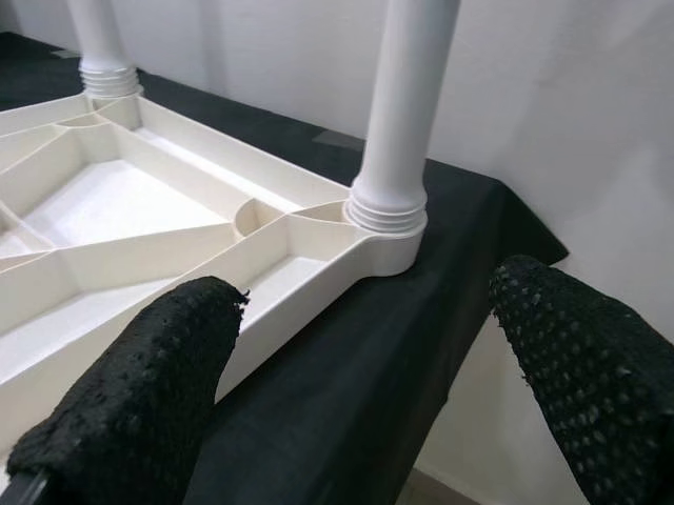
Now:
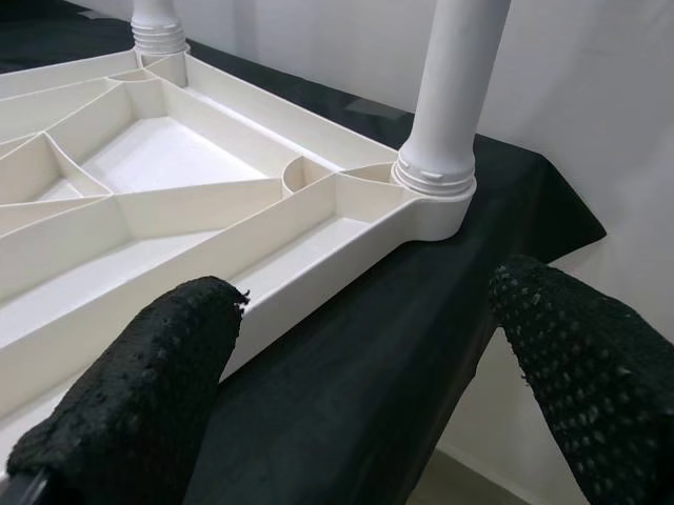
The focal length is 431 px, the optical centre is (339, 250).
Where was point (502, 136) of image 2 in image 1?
[460, 162]
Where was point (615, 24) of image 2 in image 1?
[556, 54]
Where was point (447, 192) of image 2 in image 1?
[397, 228]
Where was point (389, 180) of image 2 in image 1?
[340, 219]
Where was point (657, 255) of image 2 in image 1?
[617, 272]
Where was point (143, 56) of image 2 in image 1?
[94, 99]
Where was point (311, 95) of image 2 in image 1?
[270, 128]
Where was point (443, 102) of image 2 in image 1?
[388, 140]
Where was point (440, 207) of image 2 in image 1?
[392, 244]
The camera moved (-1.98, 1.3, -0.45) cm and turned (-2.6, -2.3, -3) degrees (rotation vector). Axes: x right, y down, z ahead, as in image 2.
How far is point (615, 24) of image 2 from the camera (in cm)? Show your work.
Match in image 1: (556, 54)
Lens distortion: small
Corrected for the turn = (556, 54) rotated by (2.6, 2.3, 3) degrees = (594, 38)
Parallax in x = 594 - 615 = -21 px
Pixels from centre = 594 - 339 = 255 px
Depth = (focal length * move right - pixels from centre * move ahead) / parallax = (431 * (-1.98) - 255 * (-0.45)) / (-21) = (-853.38 - (-114.75)) / (-21) = -738.63 / (-21) = 35.2 cm
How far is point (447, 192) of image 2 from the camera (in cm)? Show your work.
Match in image 1: (397, 228)
Lens distortion: small
Corrected for the turn = (397, 228) rotated by (2.6, 2.3, 3) degrees = (417, 212)
Parallax in x = 417 - 447 = -30 px
Pixels from centre = 417 - 339 = 78 px
Depth = (focal length * move right - pixels from centre * move ahead) / parallax = (431 * (-1.98) - 78 * (-0.45)) / (-30) = (-853.38 - (-35.1)) / (-30) = -818.28 / (-30) = 27.3 cm
